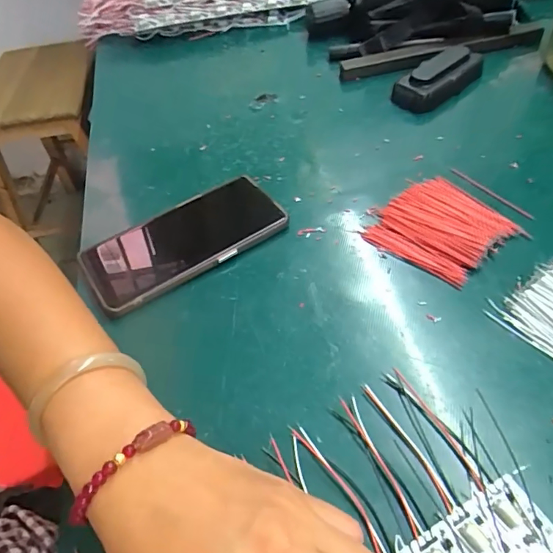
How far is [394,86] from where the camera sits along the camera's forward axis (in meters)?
0.479

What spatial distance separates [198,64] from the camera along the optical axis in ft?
2.006

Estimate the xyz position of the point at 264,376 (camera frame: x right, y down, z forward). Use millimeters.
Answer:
(-8, 66, 304)

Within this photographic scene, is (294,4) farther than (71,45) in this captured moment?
No

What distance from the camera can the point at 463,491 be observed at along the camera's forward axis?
250 millimetres

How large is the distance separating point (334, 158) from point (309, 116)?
7.5cm

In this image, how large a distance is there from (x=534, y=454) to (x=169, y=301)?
0.834ft

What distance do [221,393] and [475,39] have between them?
47.2 cm

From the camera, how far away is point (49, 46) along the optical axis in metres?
1.119

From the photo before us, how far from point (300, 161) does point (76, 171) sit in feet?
4.119

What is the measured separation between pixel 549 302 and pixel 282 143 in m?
0.281

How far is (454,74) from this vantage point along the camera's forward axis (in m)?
0.469

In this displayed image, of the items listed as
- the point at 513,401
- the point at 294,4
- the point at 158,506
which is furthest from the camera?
the point at 294,4

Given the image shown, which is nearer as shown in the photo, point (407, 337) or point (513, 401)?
point (513, 401)

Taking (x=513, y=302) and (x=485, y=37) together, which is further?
(x=485, y=37)

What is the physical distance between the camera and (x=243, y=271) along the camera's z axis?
0.365m

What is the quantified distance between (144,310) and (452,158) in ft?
0.990

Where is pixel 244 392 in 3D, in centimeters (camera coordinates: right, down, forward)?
(-2.1, 7.5, 29.8)

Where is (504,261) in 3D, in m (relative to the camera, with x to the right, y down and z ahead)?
(0.171, -0.011, 0.345)

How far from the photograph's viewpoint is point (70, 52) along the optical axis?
3.570 ft

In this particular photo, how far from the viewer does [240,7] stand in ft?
2.018

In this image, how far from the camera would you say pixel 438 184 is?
0.390 metres

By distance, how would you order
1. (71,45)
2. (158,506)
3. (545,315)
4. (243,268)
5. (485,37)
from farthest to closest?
1. (71,45)
2. (485,37)
3. (243,268)
4. (545,315)
5. (158,506)
